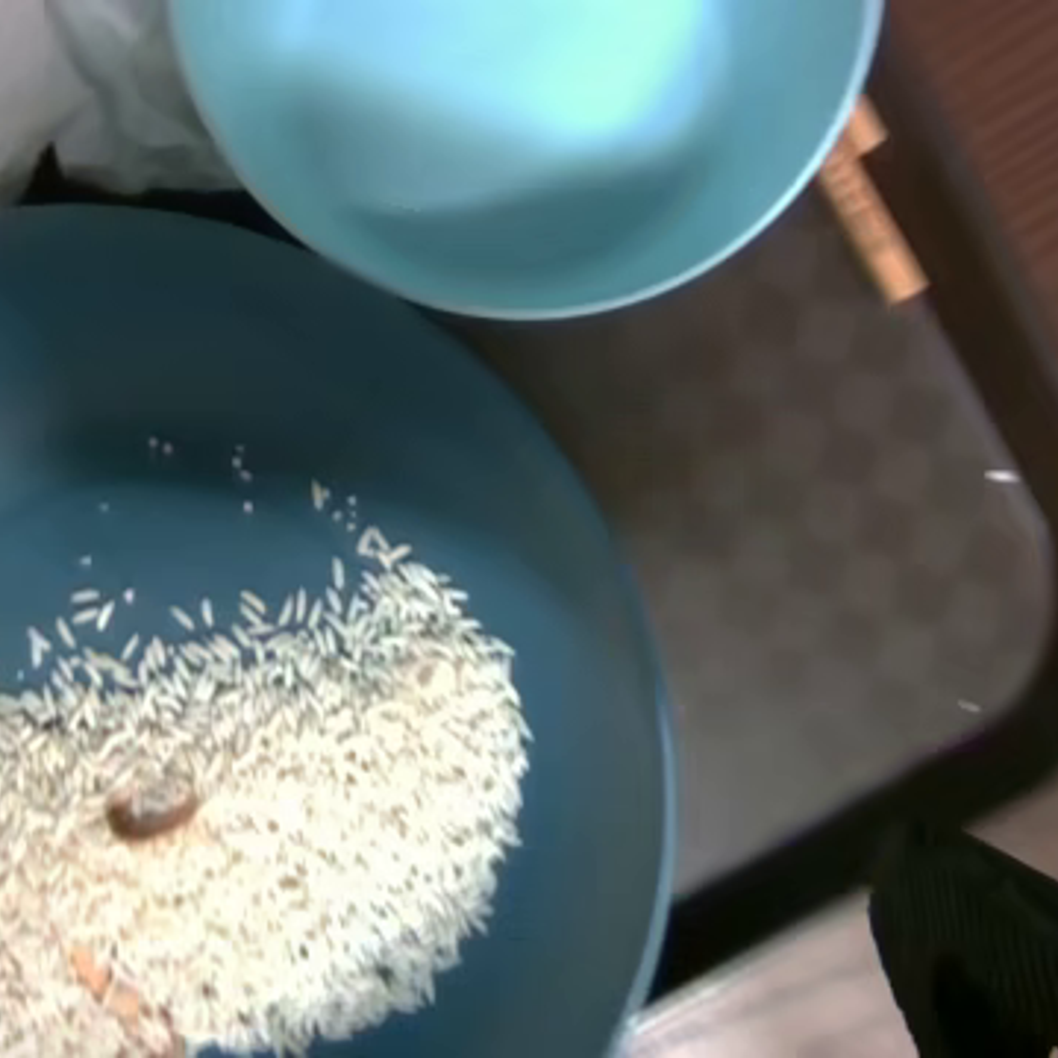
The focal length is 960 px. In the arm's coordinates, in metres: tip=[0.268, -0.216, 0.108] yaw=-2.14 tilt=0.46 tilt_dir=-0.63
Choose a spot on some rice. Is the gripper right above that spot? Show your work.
Rice: at (248, 930)
Where the gripper would land: (411, 689)
Error right in the image ≈ -0.035 m
Error up in the image ≈ -0.053 m
Image right, in the arm's axes = (cos(yaw), sin(yaw)) = (cos(-2.14), sin(-2.14)) = (-0.539, -0.842)
Image up, in the arm's axes = (-sin(yaw), cos(yaw)) = (0.842, -0.539)
Move = error right × image right + error up × image up = -0.035 × (-0.539, -0.842) + (-0.053) × (0.842, -0.539) = (-0.026, 0.058) m
New position = tip + move = (0.268, -0.216) + (-0.026, 0.058) = (0.242, -0.158) m
Distance to move = √((-0.026)² + 0.058²) = 0.064 m
Lined up (within 0.02 m)? 0.064 ≥ 0.02, so no
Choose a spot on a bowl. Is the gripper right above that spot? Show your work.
Bowl: at (521, 151)
Where the gripper would land: (411, 689)
Error right in the image ≈ 0.022 m
Error up in the image ≈ 0.115 m
Image right, in the arm's axes = (cos(yaw), sin(yaw)) = (cos(-2.14), sin(-2.14)) = (-0.539, -0.842)
Image up, in the arm's axes = (-sin(yaw), cos(yaw)) = (0.842, -0.539)
Move = error right × image right + error up × image up = 0.022 × (-0.539, -0.842) + 0.115 × (0.842, -0.539) = (0.085, -0.081) m
New position = tip + move = (0.268, -0.216) + (0.085, -0.081) = (0.353, -0.297) m
Distance to move = √(0.085² + (-0.081)²) = 0.117 m
Lined up (within 0.02 m)? 0.117 ≥ 0.02, so no
